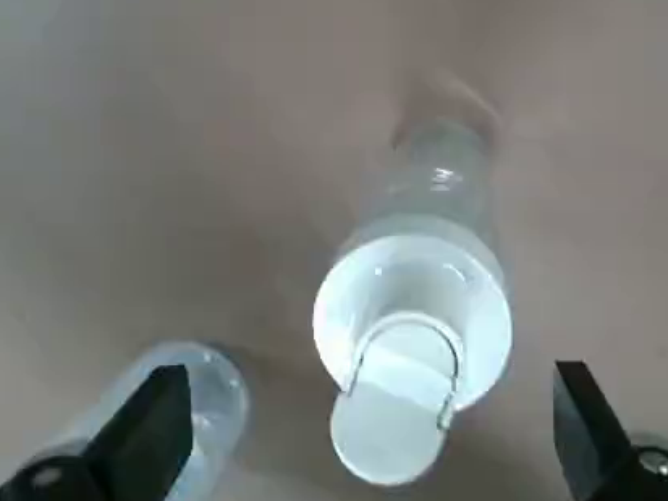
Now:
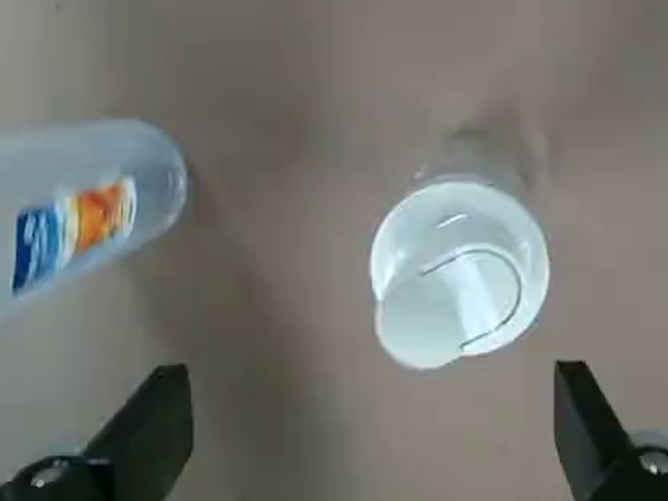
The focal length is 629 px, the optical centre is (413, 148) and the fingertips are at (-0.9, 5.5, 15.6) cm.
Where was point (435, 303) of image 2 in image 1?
[382, 407]
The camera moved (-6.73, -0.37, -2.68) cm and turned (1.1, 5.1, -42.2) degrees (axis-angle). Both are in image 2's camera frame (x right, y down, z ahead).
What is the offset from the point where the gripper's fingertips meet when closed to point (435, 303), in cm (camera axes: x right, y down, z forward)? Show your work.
Match in image 1: (382, 407)
Lens distortion: small
Without the rotation = (382, 407) rotated by (-1.1, -5.1, 42.2) degrees = (154, 315)
Shift in x = 154 - 435 = -281 px
Pixels from centre = 154 - 413 = -259 px
Depth = (focal length * move right - pixels from centre * move ahead) / shift = (629 * (-6.73) - (-259) * (-2.68)) / (-281) = (-4233.17 - 694.12) / (-281) = -4927.29 / (-281) = 17.5 cm
Right of the camera = (x - centre x) * depth / focal length = (435 - 413) * 17.5 / 629 = 0.6 cm
Down from the camera = (y - centre y) * depth / focal length = (303 - 148) * 17.5 / 629 = 4.3 cm
From the fingertips = (right, down, depth) - fingertips = (0.6, 4.3, 17.5) - (-0.9, 5.5, 15.6) = (1.5, -1.2, 1.9) cm
If I closed now, would that point be between the fingertips? no
